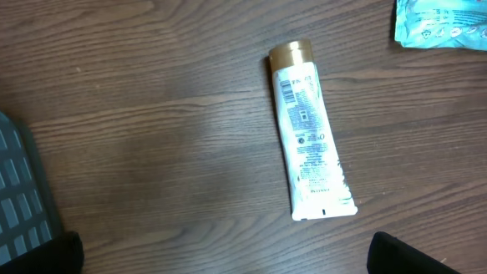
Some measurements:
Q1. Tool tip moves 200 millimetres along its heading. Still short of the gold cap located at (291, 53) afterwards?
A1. yes

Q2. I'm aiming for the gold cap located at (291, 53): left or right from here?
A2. Looks like right.

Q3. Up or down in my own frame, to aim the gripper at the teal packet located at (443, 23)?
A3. It's up.

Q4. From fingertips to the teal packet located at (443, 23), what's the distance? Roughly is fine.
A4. Something like 40 centimetres.

